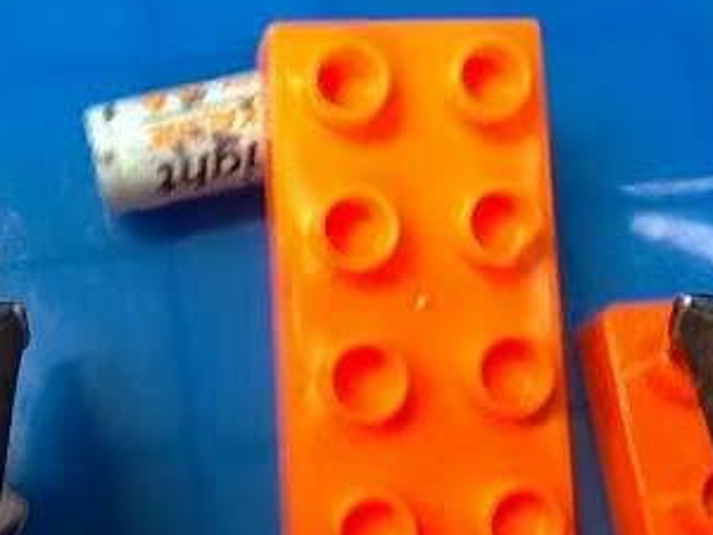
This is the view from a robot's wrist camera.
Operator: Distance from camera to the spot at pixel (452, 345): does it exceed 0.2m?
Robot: nope
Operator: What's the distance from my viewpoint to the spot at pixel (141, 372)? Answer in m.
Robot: 0.111m
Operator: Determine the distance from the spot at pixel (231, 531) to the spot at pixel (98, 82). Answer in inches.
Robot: 2.4in
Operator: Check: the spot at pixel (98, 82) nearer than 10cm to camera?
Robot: nope
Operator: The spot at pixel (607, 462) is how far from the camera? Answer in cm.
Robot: 11.3cm
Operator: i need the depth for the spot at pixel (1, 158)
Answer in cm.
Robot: 11.6cm
